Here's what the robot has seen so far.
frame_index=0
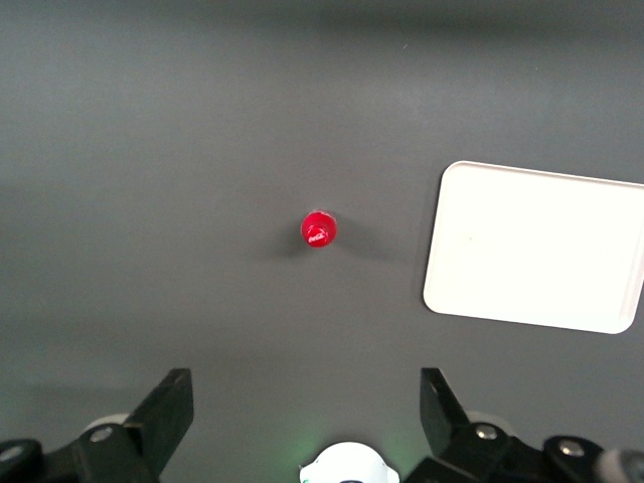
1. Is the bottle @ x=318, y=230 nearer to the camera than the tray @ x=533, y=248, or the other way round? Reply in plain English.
Of the two, the tray @ x=533, y=248 and the bottle @ x=318, y=230, the one nearest the camera is the bottle.
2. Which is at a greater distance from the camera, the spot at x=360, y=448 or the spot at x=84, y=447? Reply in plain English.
Measured from the camera, the farther of the spot at x=360, y=448 and the spot at x=84, y=447 is the spot at x=360, y=448.
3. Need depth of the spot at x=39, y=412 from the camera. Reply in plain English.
The z-distance from the camera to the spot at x=39, y=412 is 27.9 inches.
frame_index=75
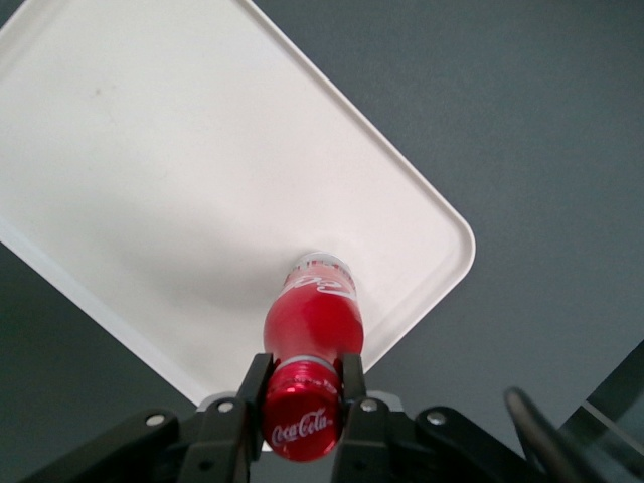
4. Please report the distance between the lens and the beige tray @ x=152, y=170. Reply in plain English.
Seen from the camera, the beige tray @ x=152, y=170 lies at a depth of 11.4 inches.
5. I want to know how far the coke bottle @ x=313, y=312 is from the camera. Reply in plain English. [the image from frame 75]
The coke bottle @ x=313, y=312 sits 6.4 inches from the camera.
